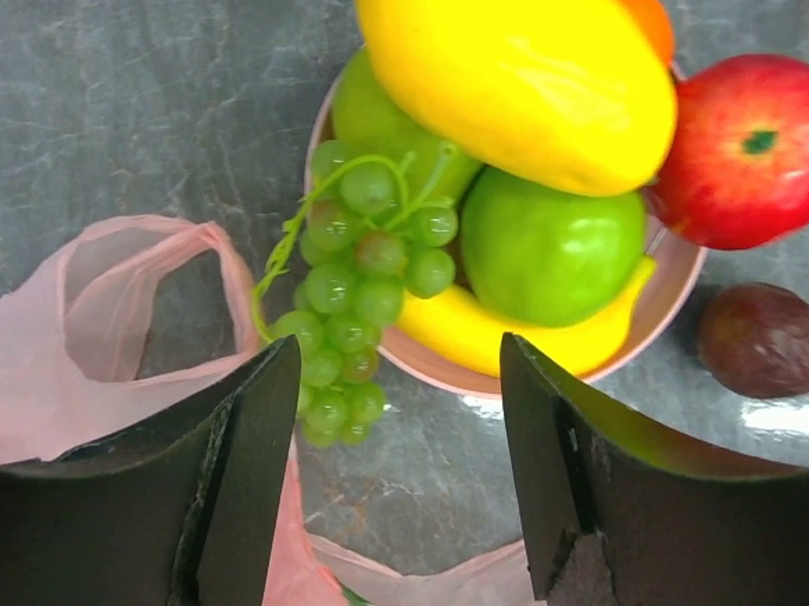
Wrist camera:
Counting pixel columns from the left edge, does the plum seen at (765, 348) come before the middle column? no
To centre the red apple seen at (750, 174) in the frame, would a left or right pan of the camera help? right
